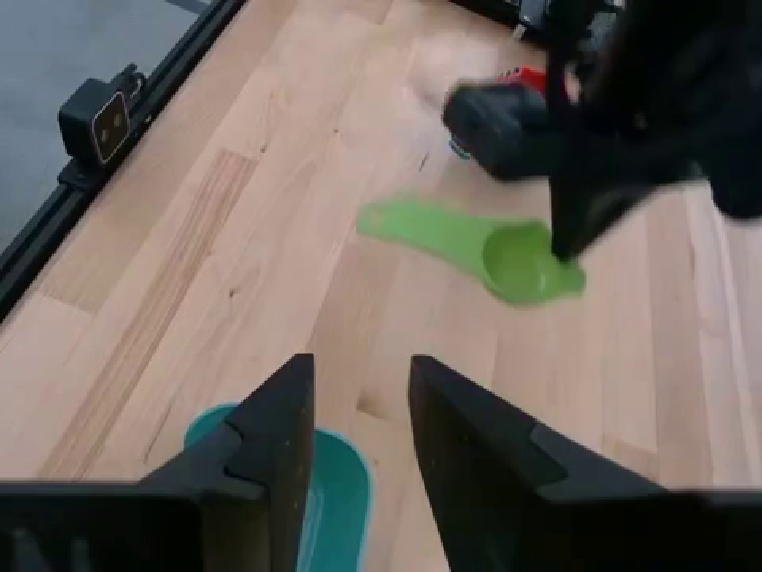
the teal basket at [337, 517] forward offset from fingertips along the gripper's pointing direction (cm): 13.3
the teal basket vertical misalignment, end effector frame (cm; count down as positive): 17.4
